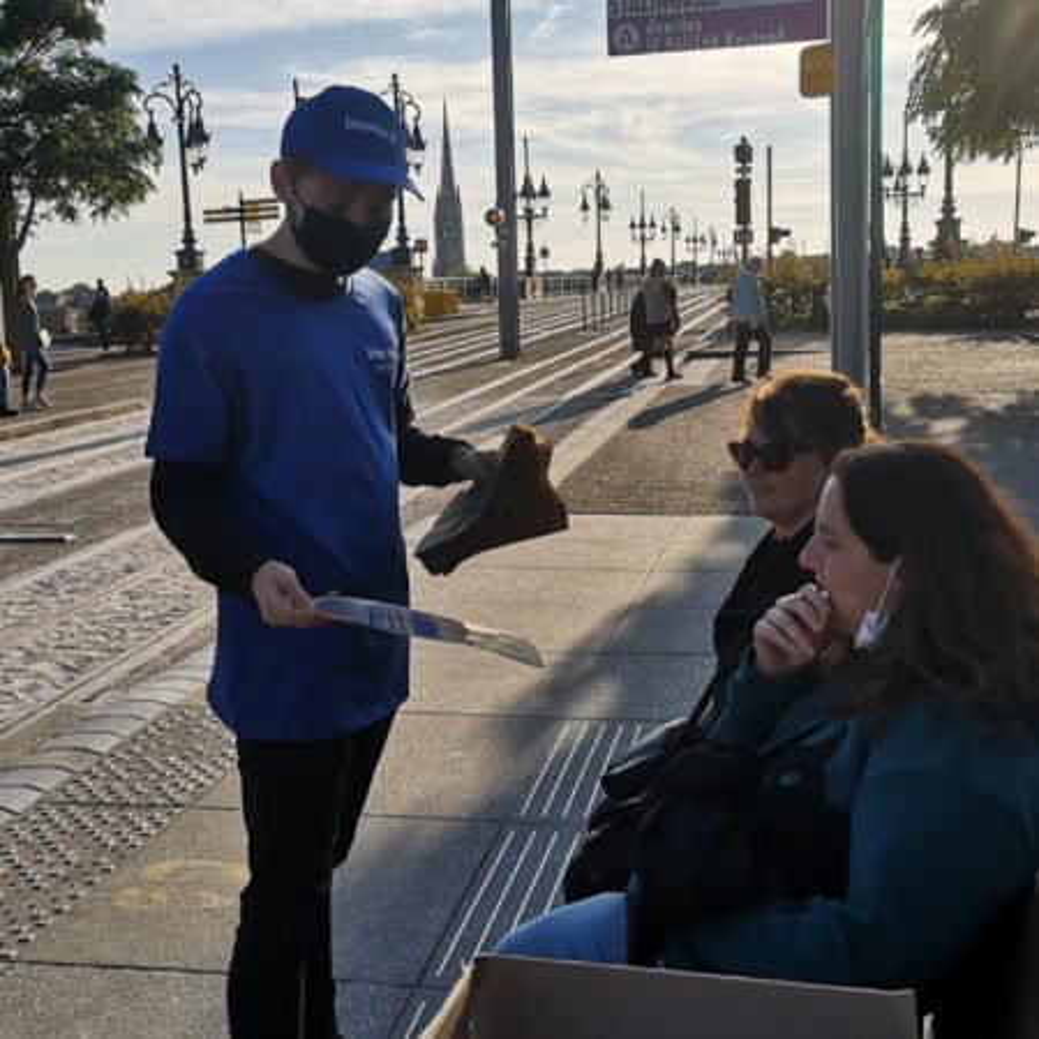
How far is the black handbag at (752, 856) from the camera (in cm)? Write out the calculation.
Endpoints: (838, 736), (633, 963)
True span: about 40.4 cm
Apparent span = sqrt((838 - 633)^2 + (963 - 736)^2) = 306 px
Focal length: about 1410 px
Distance from the camera = focal length * true span / apparent span = 1410 * 40.4 / 306 = 186.2 cm
